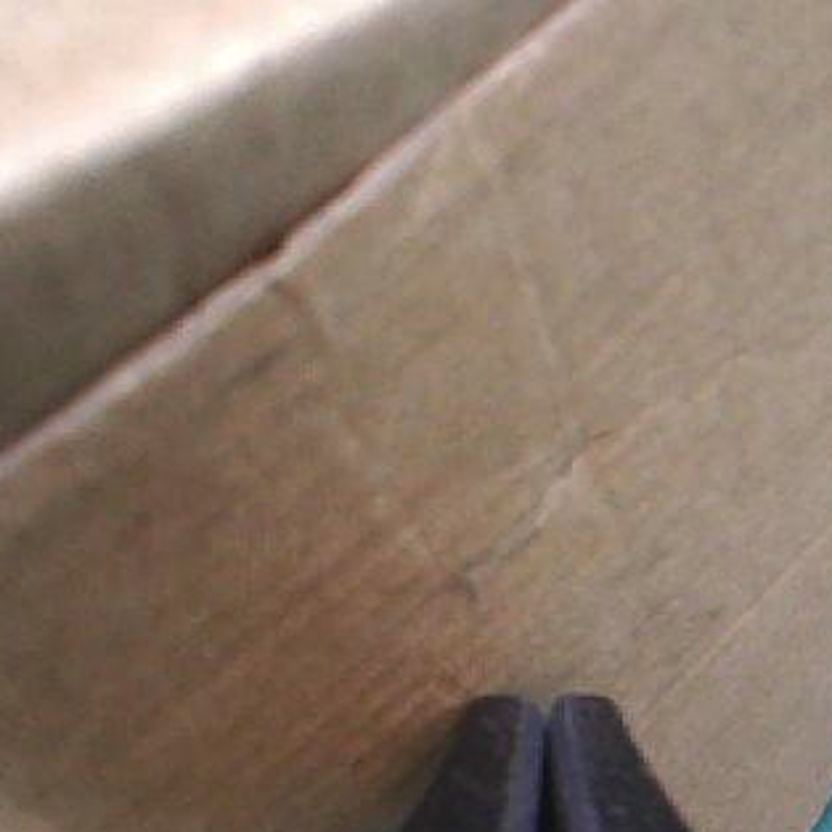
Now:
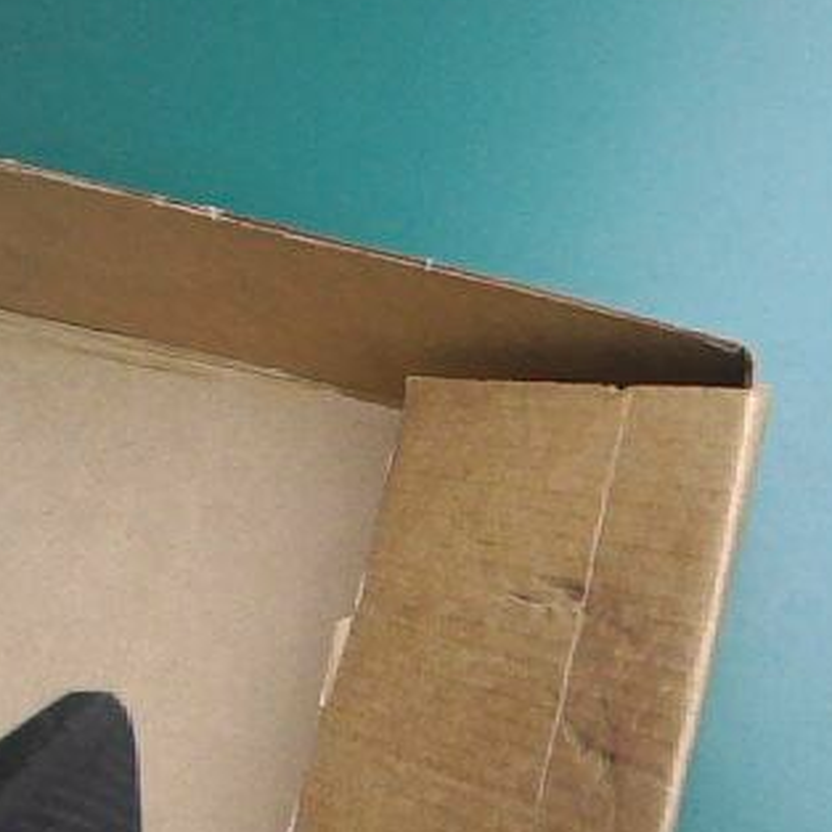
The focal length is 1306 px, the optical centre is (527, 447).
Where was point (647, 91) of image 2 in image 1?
out of view
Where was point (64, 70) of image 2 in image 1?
out of view
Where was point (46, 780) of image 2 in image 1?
on the gripper
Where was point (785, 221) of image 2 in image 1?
out of view
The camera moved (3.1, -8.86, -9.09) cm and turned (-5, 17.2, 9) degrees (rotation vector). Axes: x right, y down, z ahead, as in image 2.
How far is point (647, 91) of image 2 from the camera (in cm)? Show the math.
In image 1: out of view, so can't triangulate
Depth by eye ≈ 38.4 cm
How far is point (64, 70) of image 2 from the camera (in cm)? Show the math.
In image 1: out of view, so can't triangulate
Depth by eye ≈ 39.8 cm
